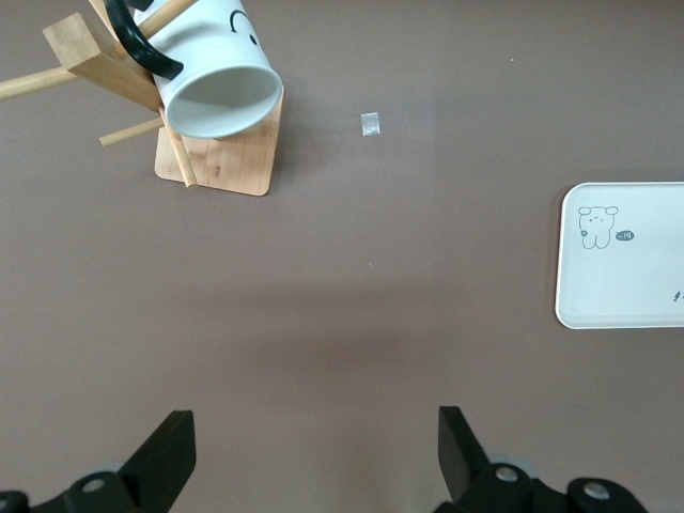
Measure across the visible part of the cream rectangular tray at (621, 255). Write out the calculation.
True span: about 21.9 cm
Edges: (619, 183), (619, 327)
Span in the image = 327 - 183 = 144 px
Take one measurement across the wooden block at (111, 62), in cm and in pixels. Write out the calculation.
True span: about 7.9 cm
Edges: (46, 28), (155, 86)
Span in the image = sqrt((155 - 46)^2 + (86 - 28)^2) = 123 px
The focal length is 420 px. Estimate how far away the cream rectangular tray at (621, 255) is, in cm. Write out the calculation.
Distance = focal length * true span / span in the image = 420 * 21.9 / 144 = 63.9 cm
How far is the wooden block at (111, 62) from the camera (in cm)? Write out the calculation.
Distance = focal length * true span / span in the image = 420 * 7.9 / 123 = 27.0 cm
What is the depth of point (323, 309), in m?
0.62
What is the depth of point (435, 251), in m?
0.61
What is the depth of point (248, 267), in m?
0.61
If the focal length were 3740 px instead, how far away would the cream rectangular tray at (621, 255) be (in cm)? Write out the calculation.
Distance = focal length * true span / span in the image = 3740 * 21.9 / 144 = 568.8 cm
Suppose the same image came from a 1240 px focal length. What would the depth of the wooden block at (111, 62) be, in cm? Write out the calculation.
Distance = focal length * true span / span in the image = 1240 * 7.9 / 123 = 79.6 cm
